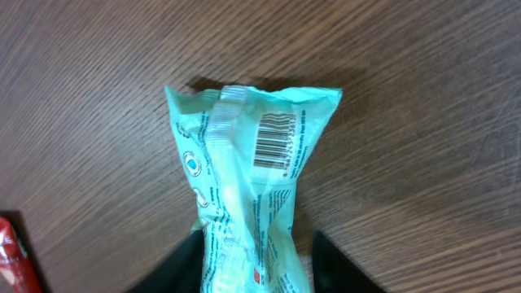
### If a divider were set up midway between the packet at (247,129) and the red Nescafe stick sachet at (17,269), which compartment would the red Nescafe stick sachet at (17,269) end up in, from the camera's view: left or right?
left

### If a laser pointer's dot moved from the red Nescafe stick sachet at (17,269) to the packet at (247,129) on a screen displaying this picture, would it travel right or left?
right

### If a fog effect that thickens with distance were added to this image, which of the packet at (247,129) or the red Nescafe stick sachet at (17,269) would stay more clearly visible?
the packet

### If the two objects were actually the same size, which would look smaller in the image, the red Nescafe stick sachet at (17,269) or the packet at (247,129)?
the red Nescafe stick sachet

